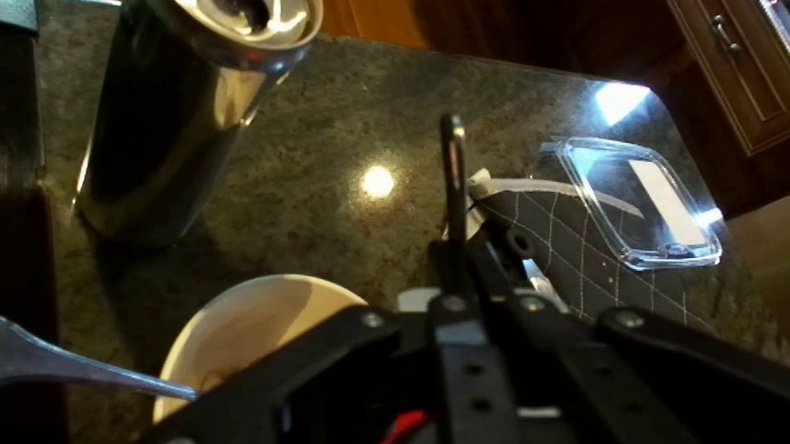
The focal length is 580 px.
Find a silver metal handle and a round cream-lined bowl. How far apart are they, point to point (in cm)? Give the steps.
Silver metal handle: pixel (15, 358), depth ≈ 11.6 cm
Round cream-lined bowl: pixel (265, 315), depth ≈ 25.2 cm
Offset in the image plane ≈ 3.3 cm
Depth offset = 25.2 - 11.6 = 13.6 cm
Distance = sqrt(offset in the image plane^2 + depth offset^2) = sqrt(3.3^2 + 13.6^2) = 14.0 cm
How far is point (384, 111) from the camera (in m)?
0.419
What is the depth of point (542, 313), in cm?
12.4
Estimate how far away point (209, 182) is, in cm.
24.8
